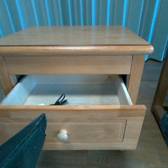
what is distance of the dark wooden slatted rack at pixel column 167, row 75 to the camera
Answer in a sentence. The range from the camera to the dark wooden slatted rack at pixel column 167, row 75 is 0.70 m.
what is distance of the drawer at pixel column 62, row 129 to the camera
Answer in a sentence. The range from the camera to the drawer at pixel column 62, row 129 is 0.33 m.
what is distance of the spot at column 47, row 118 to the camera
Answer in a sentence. The range from the camera to the spot at column 47, row 118 is 0.31 m.
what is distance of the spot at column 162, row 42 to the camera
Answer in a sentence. The range from the camera to the spot at column 162, row 42 is 1.40 m.
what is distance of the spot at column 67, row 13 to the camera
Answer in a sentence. The range from the camera to the spot at column 67, row 13 is 1.39 m.
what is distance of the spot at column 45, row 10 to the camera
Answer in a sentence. The range from the camera to the spot at column 45, row 10 is 1.40 m.
